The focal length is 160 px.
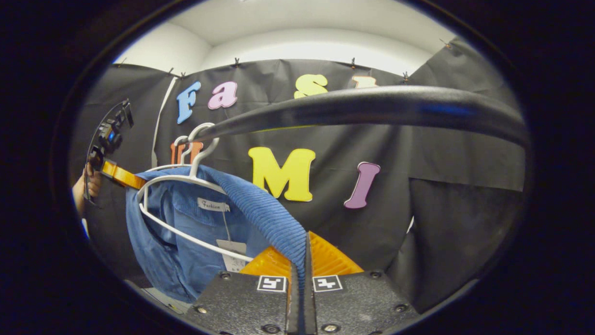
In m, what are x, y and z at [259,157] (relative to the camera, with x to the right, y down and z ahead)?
(-0.211, -0.061, 0.831)

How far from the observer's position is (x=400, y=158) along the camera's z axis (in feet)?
2.512

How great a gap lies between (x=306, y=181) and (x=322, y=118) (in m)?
0.759

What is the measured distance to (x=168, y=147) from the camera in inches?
31.17

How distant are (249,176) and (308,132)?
42.8cm

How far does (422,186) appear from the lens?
62.6 centimetres

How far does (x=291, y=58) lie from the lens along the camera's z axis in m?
0.774

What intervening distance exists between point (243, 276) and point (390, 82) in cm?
116.4

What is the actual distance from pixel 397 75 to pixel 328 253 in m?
1.232

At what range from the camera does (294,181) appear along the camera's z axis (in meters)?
0.829

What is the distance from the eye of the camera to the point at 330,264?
75 mm

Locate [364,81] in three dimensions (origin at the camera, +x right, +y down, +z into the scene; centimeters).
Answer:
(40.4, -59.7, 74.5)

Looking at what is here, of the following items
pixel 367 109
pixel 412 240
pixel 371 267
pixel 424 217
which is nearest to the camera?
pixel 367 109

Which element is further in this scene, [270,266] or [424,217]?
[424,217]

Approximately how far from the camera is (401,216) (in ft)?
2.478

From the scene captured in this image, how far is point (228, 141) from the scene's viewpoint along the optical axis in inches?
31.07

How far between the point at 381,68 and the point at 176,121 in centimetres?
147.7

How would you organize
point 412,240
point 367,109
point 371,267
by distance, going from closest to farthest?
point 367,109, point 412,240, point 371,267

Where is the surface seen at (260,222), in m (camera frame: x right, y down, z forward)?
(-0.030, 0.049, 0.112)

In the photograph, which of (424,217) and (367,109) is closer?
(367,109)

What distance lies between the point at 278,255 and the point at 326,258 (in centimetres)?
3.3

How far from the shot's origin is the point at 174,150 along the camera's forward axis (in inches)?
30.75

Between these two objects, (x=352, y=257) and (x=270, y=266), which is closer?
(x=270, y=266)
